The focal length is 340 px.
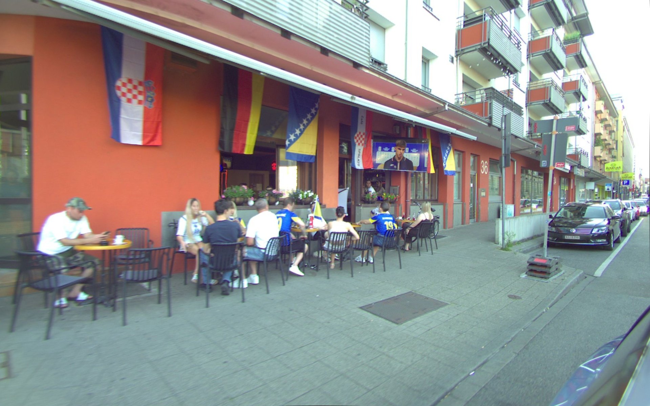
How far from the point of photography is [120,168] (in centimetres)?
520

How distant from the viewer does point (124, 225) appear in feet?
17.2

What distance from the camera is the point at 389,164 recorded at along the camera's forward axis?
32.6 feet

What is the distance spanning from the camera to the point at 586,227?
1041cm

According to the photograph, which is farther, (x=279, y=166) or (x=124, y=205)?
(x=279, y=166)

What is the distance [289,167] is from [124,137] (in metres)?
3.97

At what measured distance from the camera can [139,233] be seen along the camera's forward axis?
5233 millimetres

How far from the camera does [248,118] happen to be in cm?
635

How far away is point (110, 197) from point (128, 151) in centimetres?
73

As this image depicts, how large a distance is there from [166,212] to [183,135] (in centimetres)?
131

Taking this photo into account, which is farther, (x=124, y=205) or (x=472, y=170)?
(x=472, y=170)

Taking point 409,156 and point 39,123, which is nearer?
point 39,123

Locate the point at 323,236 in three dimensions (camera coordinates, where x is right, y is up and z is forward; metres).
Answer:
(0.05, -0.65, 6.11)

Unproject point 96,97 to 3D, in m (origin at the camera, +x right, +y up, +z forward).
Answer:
(-3.38, 1.48, 5.06)

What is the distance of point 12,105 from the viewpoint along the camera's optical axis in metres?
4.94

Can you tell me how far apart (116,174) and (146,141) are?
0.65 metres

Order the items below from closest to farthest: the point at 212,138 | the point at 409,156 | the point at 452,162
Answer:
1. the point at 212,138
2. the point at 409,156
3. the point at 452,162

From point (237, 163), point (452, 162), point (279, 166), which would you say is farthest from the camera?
point (237, 163)

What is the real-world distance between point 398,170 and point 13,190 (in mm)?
8992

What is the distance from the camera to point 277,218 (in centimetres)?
524

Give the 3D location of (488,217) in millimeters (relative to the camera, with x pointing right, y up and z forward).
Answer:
(7789, -819, 15644)

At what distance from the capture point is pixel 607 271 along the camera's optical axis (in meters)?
7.19

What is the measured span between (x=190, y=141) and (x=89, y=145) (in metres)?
1.47
